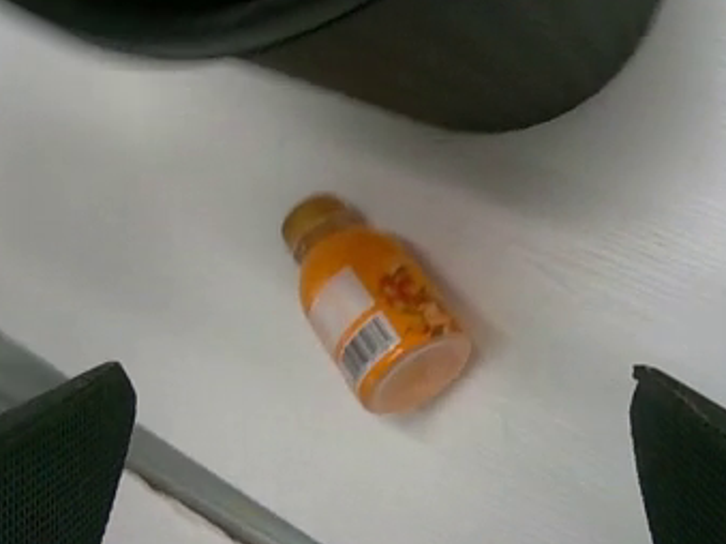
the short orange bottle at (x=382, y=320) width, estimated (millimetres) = 61
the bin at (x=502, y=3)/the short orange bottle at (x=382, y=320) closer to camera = bin
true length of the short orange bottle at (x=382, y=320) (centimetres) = 12.6
